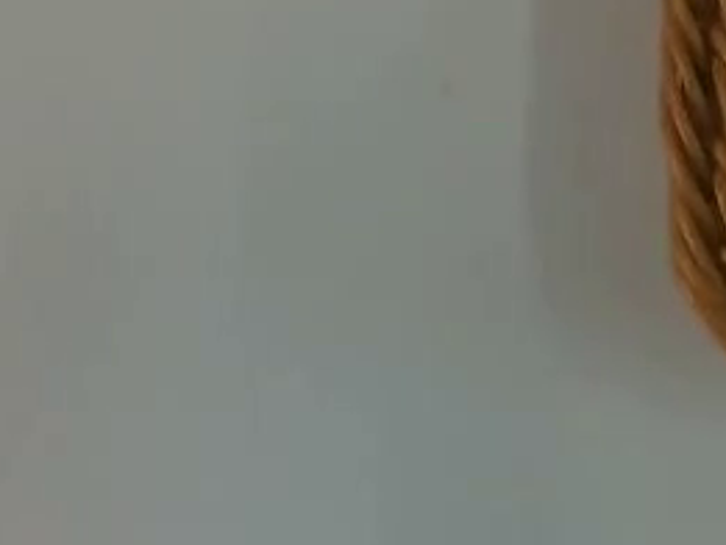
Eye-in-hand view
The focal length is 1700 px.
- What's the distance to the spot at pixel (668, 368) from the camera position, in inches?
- about 14 inches
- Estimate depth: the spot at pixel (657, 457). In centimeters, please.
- about 36 centimeters
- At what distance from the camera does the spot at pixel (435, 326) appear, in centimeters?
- about 37 centimeters
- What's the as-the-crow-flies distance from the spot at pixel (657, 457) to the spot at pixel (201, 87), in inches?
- about 5 inches
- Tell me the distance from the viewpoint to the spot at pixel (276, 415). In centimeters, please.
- about 37 centimeters
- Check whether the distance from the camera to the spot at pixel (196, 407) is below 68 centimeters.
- yes
